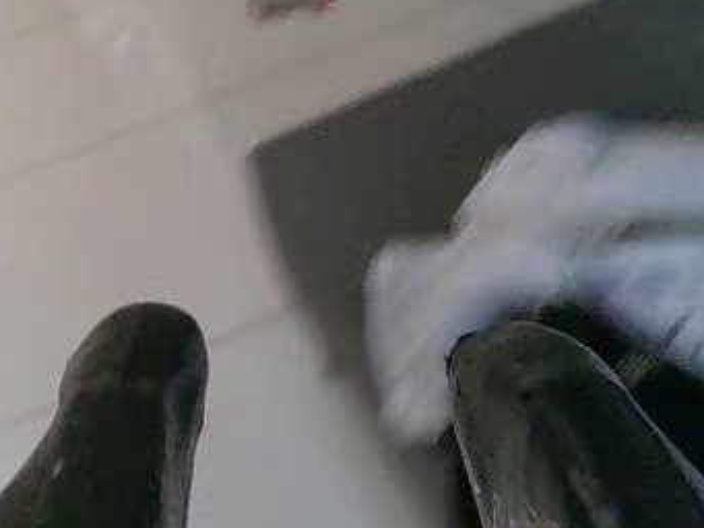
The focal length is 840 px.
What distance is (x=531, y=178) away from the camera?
1.983ft

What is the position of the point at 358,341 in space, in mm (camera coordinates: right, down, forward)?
(3, 64, 693)

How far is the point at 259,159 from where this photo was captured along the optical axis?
33.39 inches

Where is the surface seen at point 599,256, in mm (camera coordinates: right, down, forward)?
(146, -4, 524)

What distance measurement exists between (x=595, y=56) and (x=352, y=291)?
39.2cm

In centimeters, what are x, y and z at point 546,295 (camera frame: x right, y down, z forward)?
(11.7, 2.0, 53.2)

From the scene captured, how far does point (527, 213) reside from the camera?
58.9 centimetres

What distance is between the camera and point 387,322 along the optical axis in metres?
0.669

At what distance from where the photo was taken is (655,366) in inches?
19.45

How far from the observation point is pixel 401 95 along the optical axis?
90.3 centimetres

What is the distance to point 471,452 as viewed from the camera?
10.4 cm

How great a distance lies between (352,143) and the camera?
85.9 cm

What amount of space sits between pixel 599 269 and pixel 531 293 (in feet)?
0.149

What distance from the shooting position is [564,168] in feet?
2.005
